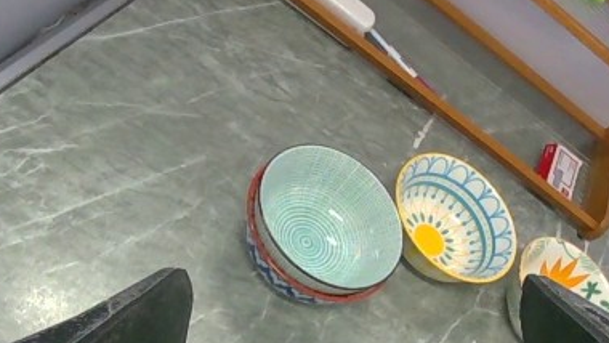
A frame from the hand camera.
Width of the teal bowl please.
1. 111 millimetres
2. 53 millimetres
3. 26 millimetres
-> 1. 111 millimetres
